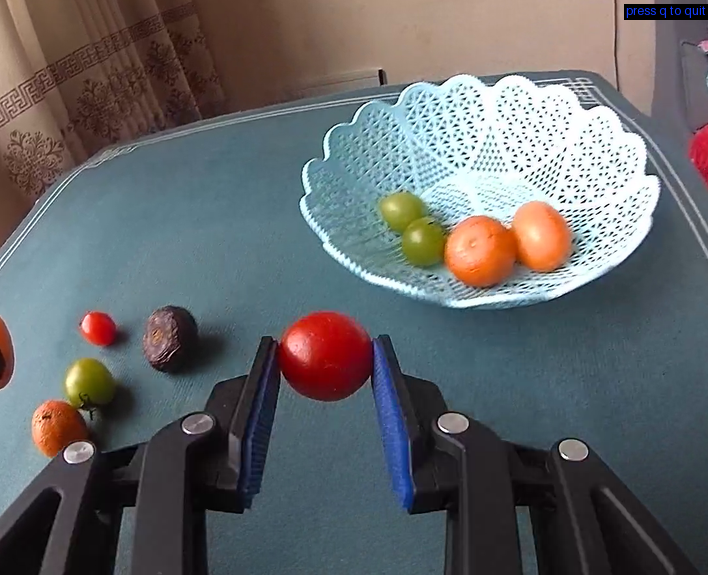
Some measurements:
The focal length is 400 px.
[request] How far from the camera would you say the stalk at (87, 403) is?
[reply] 199 mm
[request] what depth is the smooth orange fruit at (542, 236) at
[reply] 200 mm
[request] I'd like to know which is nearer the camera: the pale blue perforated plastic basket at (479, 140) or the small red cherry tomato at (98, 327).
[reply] the small red cherry tomato
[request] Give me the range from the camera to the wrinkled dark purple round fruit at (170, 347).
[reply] 218 mm
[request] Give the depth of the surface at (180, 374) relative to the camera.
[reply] 229 mm
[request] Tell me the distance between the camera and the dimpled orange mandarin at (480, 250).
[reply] 204 mm
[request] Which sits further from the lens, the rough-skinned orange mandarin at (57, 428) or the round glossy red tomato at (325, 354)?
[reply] the rough-skinned orange mandarin
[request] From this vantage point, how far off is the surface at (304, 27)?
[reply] 1175 mm
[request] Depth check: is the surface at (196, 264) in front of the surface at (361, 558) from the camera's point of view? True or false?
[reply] false
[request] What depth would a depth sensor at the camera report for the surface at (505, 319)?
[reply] 211 mm
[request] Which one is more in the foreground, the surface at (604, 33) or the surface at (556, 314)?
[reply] the surface at (556, 314)
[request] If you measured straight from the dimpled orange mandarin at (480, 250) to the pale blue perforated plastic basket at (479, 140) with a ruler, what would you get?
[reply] 134 mm
